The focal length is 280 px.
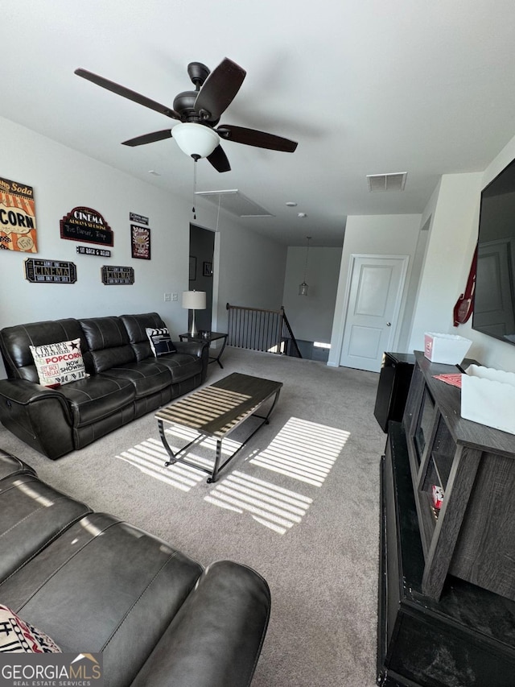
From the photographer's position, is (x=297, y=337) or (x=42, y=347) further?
(x=297, y=337)

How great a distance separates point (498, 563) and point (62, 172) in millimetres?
4340

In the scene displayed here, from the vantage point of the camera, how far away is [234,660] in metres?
0.67

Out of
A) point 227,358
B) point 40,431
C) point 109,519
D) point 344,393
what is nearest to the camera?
point 109,519

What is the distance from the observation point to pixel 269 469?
7.47ft

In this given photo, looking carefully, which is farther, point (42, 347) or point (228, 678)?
point (42, 347)

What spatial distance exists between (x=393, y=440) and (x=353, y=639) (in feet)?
3.73

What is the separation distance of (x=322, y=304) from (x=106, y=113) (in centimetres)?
761

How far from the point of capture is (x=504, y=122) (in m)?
2.00

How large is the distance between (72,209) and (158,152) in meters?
1.17

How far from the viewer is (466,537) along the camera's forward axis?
879 mm

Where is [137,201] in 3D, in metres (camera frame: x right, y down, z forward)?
(-1.65, -1.94, 3.83)

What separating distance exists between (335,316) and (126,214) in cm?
379

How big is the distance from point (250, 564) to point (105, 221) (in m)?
3.83

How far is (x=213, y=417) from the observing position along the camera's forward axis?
222cm

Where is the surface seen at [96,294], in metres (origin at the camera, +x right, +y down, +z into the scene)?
(-2.02, -0.62, 3.52)

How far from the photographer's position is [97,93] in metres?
2.03

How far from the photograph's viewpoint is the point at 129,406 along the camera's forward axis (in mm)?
2768

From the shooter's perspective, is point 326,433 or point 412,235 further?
point 412,235

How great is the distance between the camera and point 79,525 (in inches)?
44.6

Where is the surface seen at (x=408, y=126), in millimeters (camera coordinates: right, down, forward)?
(1145, -1649, 2117)

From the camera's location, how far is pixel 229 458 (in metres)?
2.30

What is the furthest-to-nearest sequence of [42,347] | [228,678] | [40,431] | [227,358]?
[227,358], [42,347], [40,431], [228,678]
